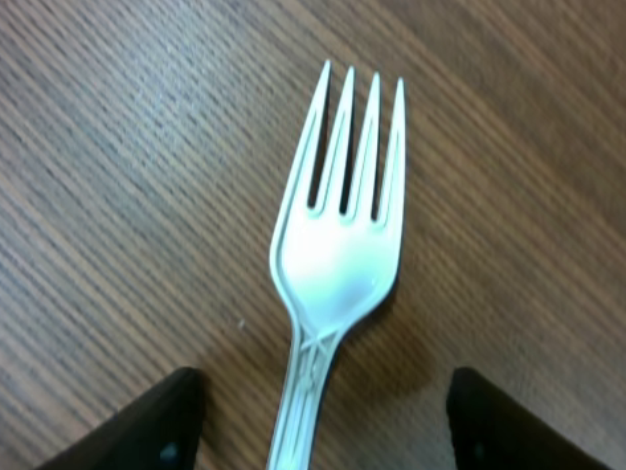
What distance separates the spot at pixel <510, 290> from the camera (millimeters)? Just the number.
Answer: 107
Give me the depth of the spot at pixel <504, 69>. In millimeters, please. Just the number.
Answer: 108
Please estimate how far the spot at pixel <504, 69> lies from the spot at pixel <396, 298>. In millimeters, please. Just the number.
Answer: 65
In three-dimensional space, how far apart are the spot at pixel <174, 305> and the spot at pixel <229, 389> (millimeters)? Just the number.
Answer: 24
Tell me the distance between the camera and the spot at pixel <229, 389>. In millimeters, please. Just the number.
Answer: 102
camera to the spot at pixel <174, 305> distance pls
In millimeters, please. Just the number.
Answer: 102
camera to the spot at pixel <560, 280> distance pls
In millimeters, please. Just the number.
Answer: 108
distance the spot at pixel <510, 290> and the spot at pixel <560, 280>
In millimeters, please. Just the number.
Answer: 14
